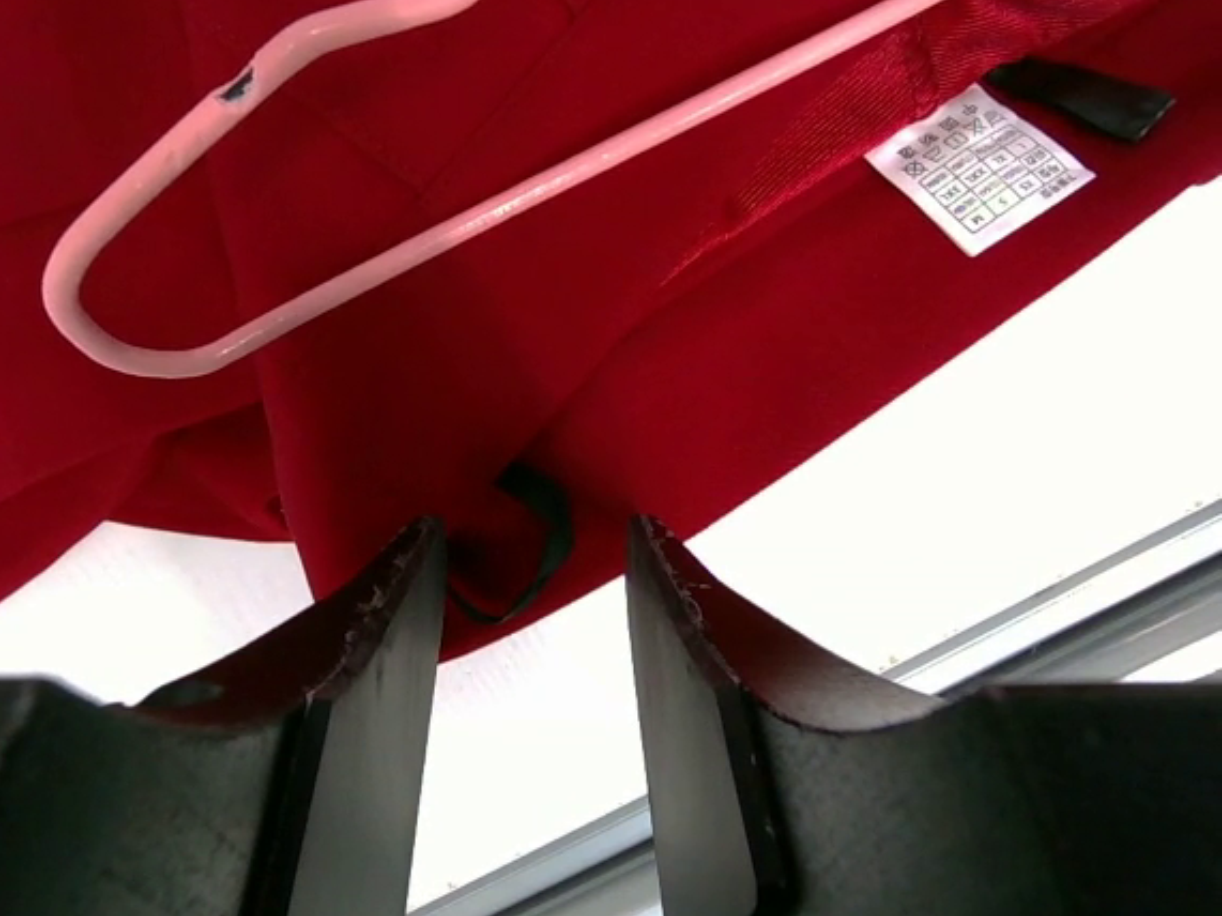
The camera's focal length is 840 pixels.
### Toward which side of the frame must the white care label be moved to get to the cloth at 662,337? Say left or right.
Left

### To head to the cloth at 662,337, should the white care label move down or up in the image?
Down

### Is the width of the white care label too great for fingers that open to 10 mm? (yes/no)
Yes

